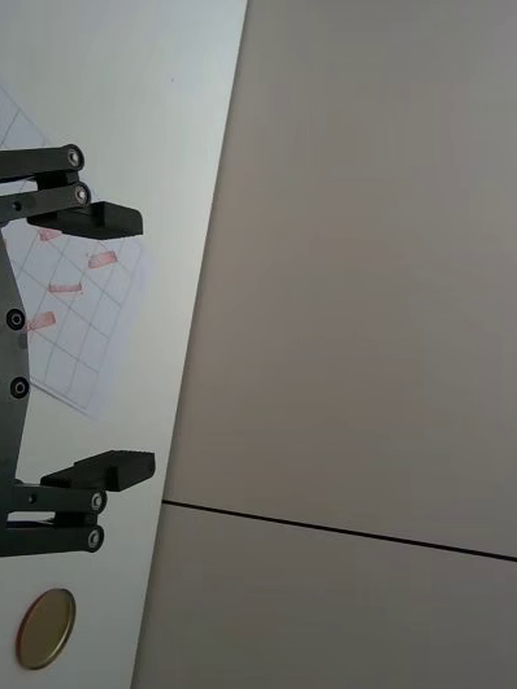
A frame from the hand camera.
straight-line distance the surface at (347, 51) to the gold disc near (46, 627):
811 mm
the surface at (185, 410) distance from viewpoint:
674 mm
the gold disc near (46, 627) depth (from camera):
479 mm
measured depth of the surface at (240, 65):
786 mm
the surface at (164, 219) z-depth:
627 mm
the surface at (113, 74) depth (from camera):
536 mm
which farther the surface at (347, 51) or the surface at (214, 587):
The surface at (347, 51)
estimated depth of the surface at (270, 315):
670 mm
